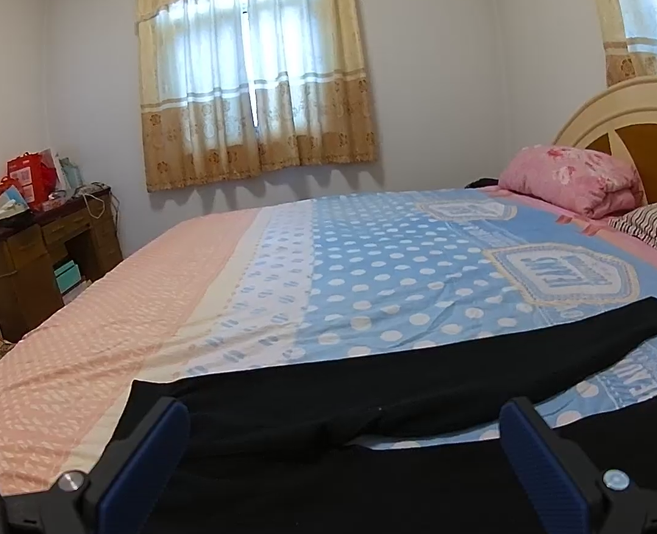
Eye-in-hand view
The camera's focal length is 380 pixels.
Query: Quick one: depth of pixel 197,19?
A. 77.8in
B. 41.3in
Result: A. 77.8in
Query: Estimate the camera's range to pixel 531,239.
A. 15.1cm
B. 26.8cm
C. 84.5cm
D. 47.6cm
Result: C. 84.5cm
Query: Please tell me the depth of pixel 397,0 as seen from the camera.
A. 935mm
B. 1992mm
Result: B. 1992mm
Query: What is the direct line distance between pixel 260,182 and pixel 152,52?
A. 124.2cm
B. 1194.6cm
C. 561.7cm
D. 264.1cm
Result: A. 124.2cm
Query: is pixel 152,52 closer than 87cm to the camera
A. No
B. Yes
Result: A. No
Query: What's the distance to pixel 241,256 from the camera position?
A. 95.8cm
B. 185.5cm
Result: A. 95.8cm
